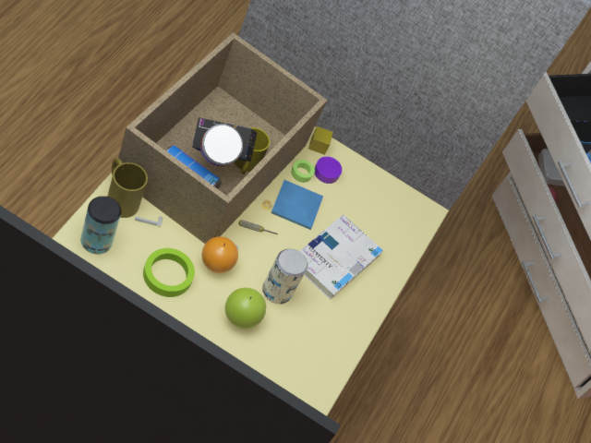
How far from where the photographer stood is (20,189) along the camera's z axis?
313.9 centimetres

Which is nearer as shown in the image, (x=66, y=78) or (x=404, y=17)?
(x=404, y=17)

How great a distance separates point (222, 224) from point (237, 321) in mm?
215

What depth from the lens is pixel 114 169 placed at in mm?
2407

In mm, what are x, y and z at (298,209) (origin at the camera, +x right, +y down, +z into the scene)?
(7, -25, 2527)

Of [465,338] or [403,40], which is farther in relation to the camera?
[465,338]

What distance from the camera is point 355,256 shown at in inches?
97.74

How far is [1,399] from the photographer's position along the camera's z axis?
2.415 m

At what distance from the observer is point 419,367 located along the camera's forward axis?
10.439 feet

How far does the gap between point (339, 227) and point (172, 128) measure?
1.422ft

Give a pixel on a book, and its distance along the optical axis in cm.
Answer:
[338,256], 247.0 cm

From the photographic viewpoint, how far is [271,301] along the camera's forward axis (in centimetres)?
238.1

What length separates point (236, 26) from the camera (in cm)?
370.0

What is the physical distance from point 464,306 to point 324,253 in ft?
3.254

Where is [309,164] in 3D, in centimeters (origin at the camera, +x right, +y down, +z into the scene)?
(3.2, -12.8, 259.3)

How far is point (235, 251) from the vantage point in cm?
235.9

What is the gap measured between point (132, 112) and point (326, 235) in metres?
1.112

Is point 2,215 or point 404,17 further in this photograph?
point 404,17
